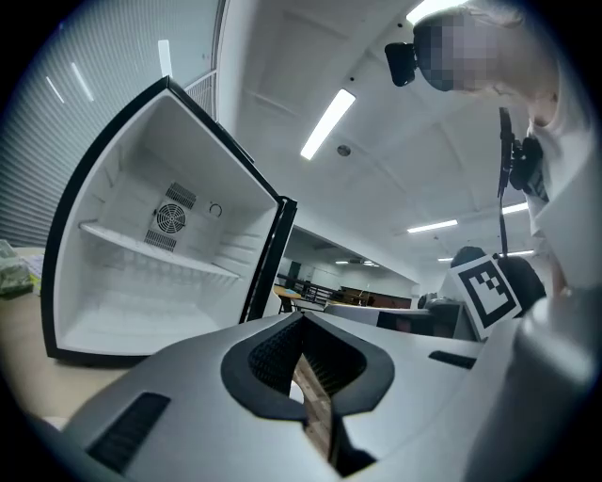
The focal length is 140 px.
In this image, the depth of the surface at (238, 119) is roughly 177.7cm.
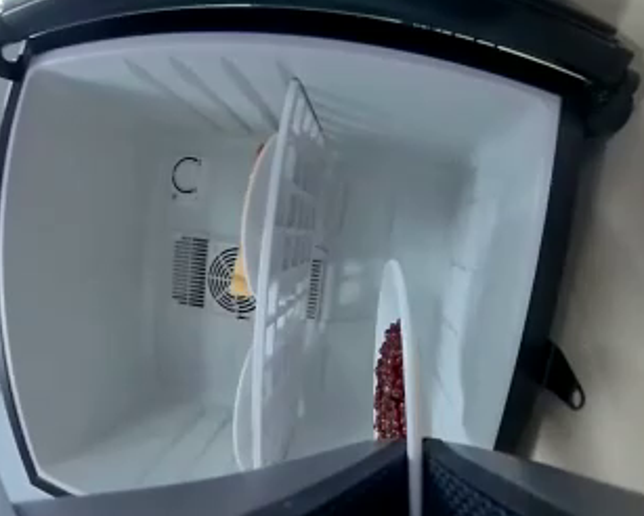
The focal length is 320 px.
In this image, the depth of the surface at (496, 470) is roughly 6.7cm.
